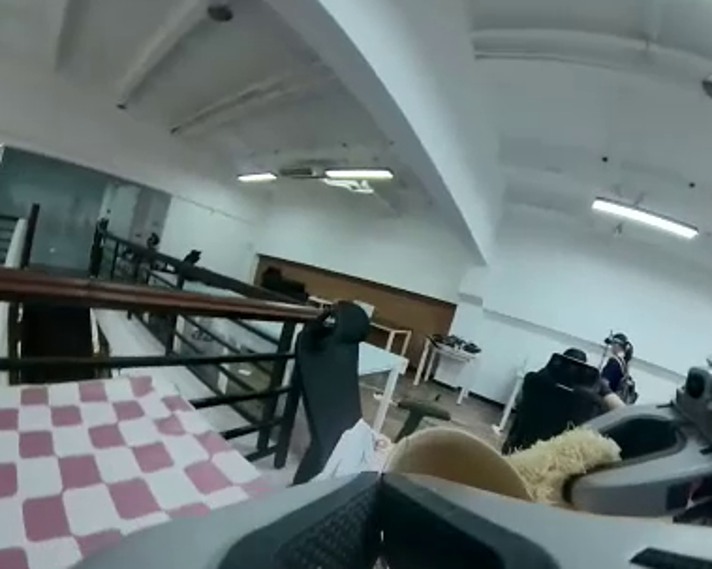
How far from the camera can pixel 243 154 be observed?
5748 mm

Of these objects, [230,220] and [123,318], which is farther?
[230,220]

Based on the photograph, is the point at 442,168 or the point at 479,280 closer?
the point at 442,168

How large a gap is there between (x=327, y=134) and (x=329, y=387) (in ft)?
13.638

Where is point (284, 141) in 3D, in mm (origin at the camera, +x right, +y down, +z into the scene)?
(-1231, -2480, 4748)

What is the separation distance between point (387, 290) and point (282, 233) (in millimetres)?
2947

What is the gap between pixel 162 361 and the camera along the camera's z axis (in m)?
0.808

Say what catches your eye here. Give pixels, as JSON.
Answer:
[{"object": "bowl", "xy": [436, 462]}]

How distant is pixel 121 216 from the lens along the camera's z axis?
16.775ft

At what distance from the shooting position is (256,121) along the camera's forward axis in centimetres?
425.8

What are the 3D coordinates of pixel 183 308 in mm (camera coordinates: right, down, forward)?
(-539, 62, 821)

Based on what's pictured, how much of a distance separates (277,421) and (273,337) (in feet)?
1.505

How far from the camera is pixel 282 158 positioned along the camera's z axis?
5.368 meters

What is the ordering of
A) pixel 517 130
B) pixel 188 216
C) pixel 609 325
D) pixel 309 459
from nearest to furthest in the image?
pixel 309 459
pixel 517 130
pixel 609 325
pixel 188 216

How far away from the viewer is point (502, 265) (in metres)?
4.187

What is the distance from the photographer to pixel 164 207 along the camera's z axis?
5487 mm

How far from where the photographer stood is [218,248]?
638.5 cm

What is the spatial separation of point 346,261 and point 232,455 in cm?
527.4
